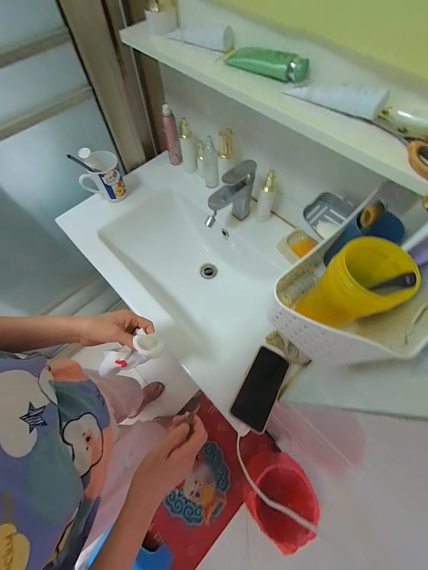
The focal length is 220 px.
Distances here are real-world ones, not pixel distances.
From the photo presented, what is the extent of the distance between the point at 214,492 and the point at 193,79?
1.429 metres

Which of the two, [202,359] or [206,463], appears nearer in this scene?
[202,359]

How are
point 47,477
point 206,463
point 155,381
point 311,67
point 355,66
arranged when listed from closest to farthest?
point 47,477 → point 355,66 → point 311,67 → point 206,463 → point 155,381

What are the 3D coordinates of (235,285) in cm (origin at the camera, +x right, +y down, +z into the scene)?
(7.3, 0.7, 78.2)

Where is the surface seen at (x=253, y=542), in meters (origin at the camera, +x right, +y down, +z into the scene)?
(0.198, 1.318, 1.049)

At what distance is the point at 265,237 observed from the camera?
0.683 metres

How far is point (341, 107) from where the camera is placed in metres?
0.357

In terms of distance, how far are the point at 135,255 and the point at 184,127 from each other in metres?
0.411

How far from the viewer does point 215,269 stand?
0.800 m

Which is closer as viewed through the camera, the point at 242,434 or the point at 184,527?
the point at 242,434

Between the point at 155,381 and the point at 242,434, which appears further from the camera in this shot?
the point at 155,381

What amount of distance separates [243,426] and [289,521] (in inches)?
26.51

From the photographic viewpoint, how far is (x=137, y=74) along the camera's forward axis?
0.615m

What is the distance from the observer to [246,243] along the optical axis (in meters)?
0.717

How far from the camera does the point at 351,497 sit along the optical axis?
1.186 m

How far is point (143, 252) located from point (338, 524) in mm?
1715

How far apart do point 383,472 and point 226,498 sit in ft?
3.064

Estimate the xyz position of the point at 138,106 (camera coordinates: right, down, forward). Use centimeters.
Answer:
(-25.7, -59.6, 75.1)

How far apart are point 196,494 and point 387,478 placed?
3.456ft

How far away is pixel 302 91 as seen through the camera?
1.253ft

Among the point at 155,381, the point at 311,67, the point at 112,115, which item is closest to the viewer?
the point at 311,67

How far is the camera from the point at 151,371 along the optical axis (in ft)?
3.785

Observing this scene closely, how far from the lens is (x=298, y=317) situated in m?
0.257
